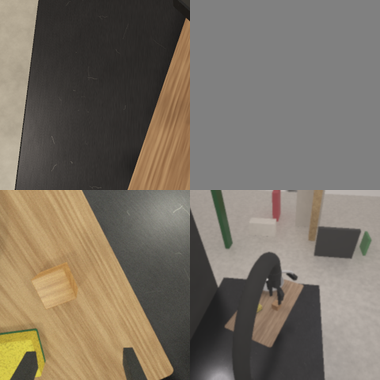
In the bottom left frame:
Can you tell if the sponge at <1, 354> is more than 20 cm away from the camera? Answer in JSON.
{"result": true}
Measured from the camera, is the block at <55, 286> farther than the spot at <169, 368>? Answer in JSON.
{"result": false}
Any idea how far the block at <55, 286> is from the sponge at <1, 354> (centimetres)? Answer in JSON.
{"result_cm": 14.0}
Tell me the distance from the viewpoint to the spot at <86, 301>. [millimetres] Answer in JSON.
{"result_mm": 270}
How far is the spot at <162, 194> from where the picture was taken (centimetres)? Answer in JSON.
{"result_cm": 23.0}
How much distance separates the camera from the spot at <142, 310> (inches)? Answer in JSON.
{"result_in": 11.0}
